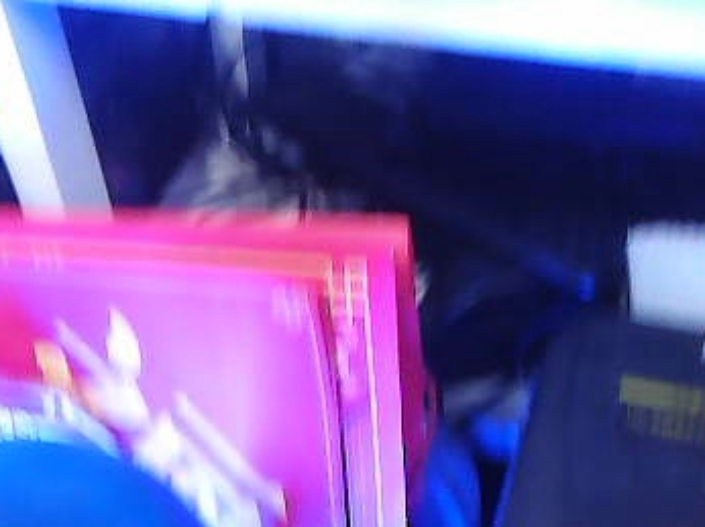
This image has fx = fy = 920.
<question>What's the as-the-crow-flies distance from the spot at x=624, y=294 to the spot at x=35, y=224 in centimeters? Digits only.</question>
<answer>36.7</answer>
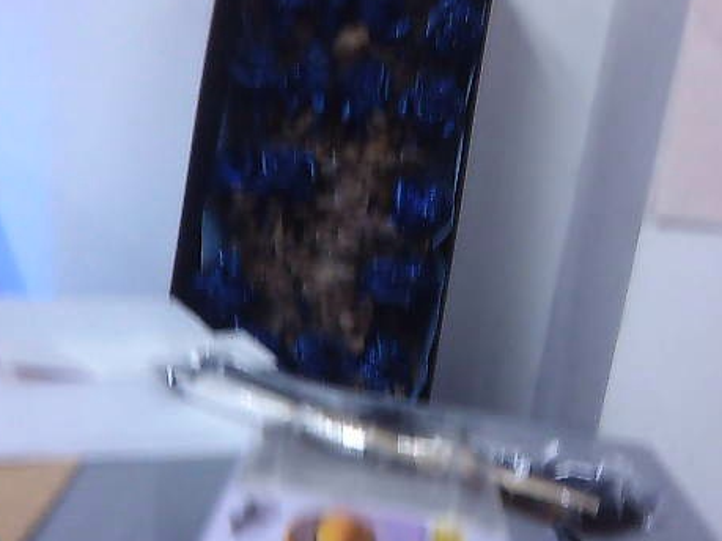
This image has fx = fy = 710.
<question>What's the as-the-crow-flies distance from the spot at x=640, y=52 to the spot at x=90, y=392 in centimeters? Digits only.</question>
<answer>44.3</answer>
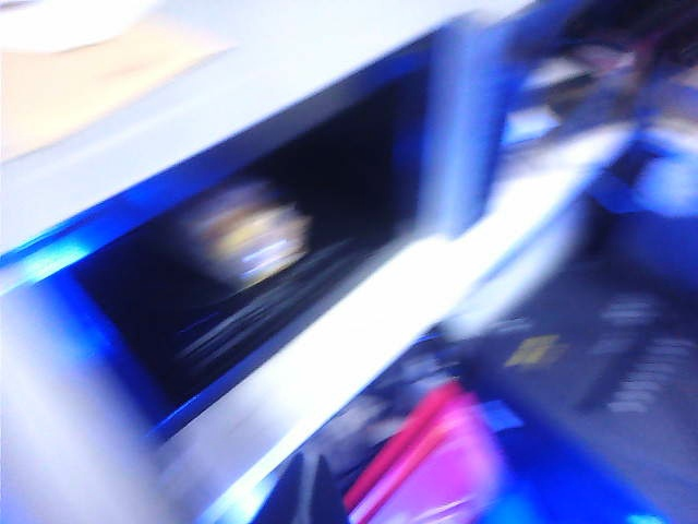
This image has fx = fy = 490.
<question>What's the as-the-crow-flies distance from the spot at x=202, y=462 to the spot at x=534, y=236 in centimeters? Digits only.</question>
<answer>60.9</answer>
